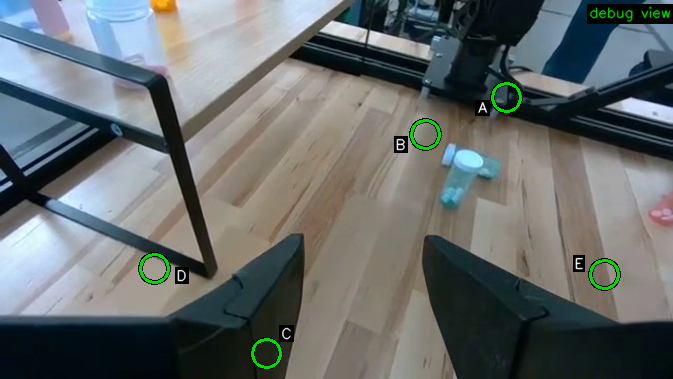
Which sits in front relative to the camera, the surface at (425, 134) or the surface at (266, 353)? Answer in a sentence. Between the surface at (266, 353) and the surface at (425, 134), the nearer to the camera turns out to be the surface at (266, 353).
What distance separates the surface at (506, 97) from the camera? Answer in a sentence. The surface at (506, 97) is at a depth of 50.2 cm.
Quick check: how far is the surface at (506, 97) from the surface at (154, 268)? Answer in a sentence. The surface at (154, 268) lies at a distance from the surface at (506, 97) of about 50.2 cm.
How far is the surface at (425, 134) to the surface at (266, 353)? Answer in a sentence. In the real scene, the surface at (425, 134) and the surface at (266, 353) are separated by 43.0 cm, point to point.
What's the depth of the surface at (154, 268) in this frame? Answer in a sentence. Along the camera's viewing axis, the surface at (154, 268) is 28.6 cm out.
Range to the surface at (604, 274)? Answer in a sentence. Along the camera's viewing axis, the surface at (604, 274) is 32.8 cm out.
